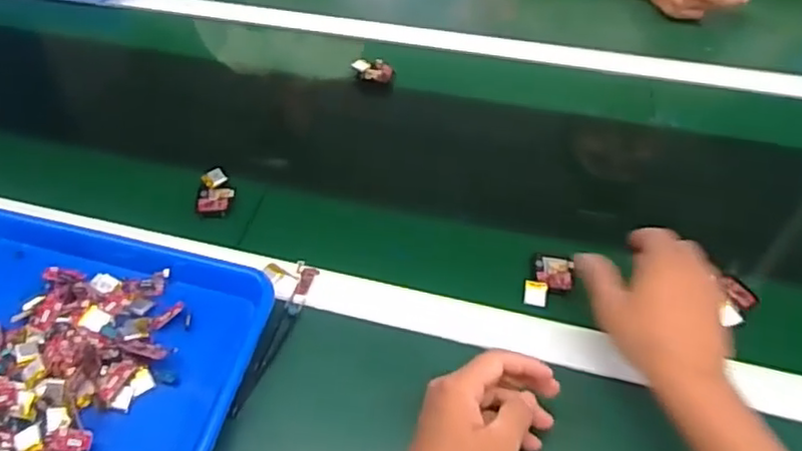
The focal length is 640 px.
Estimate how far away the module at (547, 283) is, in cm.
59.3
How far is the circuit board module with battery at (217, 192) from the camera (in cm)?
68.5
